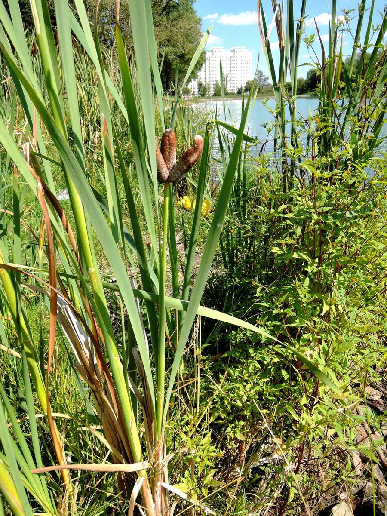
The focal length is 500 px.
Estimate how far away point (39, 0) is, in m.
1.226
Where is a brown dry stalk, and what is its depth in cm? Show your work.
Location: (52, 330)
Endpoints: (39, 182), (66, 485)
Size in pixels = sqrt((66 - 39)^2 + (485 - 182)^2) = 304 px
Physical size: about 83.3 cm
Distance from the camera = focal length * physical size / size in pixels = 500 * 83.3 / 304 = 137.0 cm
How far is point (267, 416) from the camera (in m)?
1.988
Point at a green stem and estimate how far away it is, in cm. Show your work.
Location: (162, 317)
Endpoints: (160, 436), (166, 182)
Size in pixels = sqrt((166 - 160)^2 + (436 - 182)^2) = 254 px
Physical size: about 73.2 cm
Distance from the camera = focal length * physical size / size in pixels = 500 * 73.2 / 254 = 144.1 cm
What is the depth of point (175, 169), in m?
1.359
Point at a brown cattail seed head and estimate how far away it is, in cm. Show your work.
Location: (186, 160)
Endpoints: (170, 182), (202, 138)
Size in pixels = sqrt((202 - 170)^2 + (182 - 138)^2) = 54 px
Physical size: about 14.3 cm
Distance from the camera = focal length * physical size / size in pixels = 500 * 14.3 / 54 = 132.4 cm
